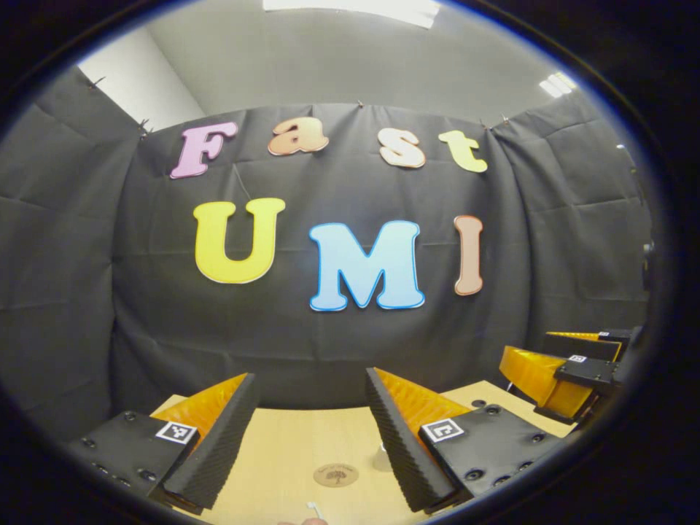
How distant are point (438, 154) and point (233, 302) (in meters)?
0.912

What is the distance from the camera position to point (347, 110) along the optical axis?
0.718 meters

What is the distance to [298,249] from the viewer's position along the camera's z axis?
2.126 ft

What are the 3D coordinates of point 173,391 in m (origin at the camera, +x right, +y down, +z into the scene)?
(-0.602, 0.534, 0.528)

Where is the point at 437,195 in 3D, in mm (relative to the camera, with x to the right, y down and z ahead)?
(307, -255, 730)

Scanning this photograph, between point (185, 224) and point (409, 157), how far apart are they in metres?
0.798

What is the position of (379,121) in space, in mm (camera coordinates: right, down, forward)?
(138, -601, 730)

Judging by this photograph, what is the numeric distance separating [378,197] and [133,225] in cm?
85.9

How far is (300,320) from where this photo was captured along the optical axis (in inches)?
25.00

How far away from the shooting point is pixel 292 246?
25.40 inches

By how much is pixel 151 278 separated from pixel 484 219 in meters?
1.170

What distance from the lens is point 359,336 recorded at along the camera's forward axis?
65.1 cm

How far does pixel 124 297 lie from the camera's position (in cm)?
52.2

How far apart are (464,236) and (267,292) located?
0.655 metres

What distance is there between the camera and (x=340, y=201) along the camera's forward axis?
2.209 ft

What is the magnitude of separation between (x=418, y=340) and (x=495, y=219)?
547mm

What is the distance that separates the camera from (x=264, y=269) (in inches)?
24.65

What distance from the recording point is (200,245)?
0.592 meters
